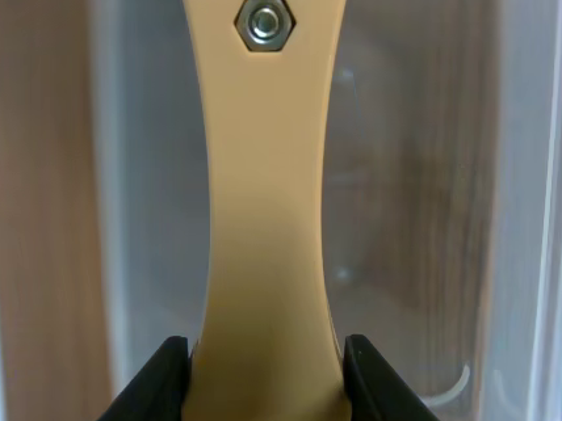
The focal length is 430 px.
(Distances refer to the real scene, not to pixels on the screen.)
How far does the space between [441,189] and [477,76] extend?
0.207 ft

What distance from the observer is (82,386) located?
1.211 ft

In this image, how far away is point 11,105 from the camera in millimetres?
360

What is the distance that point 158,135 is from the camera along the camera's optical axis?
308mm

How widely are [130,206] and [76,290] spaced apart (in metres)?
0.097

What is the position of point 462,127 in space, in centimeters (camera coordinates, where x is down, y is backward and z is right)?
(-4.5, -23.5, 9.9)

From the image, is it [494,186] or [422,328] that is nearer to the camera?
[494,186]

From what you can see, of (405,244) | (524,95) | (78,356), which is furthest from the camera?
(78,356)

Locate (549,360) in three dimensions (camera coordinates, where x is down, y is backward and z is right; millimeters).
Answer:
(81, -233, 146)

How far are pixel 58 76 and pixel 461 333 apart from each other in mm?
347

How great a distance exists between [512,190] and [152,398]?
22.2 centimetres

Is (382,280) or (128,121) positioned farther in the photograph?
(128,121)

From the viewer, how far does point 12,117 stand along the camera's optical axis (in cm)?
36.2

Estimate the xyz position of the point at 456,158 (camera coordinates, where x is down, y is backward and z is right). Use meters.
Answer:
(-0.029, -0.238, 0.097)

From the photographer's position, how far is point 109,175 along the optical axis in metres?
0.329

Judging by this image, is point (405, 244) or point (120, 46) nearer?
point (405, 244)

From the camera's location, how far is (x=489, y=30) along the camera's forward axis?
0.225 metres

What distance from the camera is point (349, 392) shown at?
0.270 ft

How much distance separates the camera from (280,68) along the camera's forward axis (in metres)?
0.071

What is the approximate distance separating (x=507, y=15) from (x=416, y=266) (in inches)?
5.64

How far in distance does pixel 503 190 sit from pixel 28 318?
39.9 centimetres

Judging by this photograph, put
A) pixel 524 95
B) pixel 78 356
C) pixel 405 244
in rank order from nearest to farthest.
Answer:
1. pixel 524 95
2. pixel 405 244
3. pixel 78 356

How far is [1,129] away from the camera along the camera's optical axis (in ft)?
1.208
